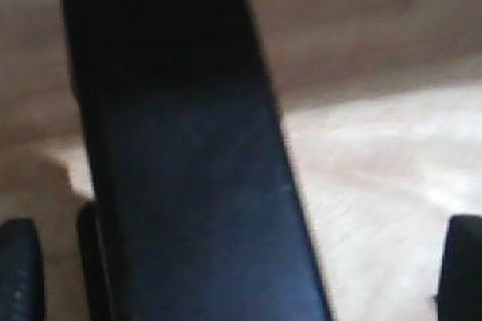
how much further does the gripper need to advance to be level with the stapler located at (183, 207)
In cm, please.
1.2cm in the pointing direction.

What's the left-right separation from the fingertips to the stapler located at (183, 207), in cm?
1.1cm to the left, roughly.

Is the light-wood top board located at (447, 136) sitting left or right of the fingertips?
Should be right.

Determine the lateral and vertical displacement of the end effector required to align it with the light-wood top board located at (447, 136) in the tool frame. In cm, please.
You'd move 6.9cm to the right and 2.9cm down.

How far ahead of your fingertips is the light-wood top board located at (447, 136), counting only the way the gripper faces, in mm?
Approx. 110mm.

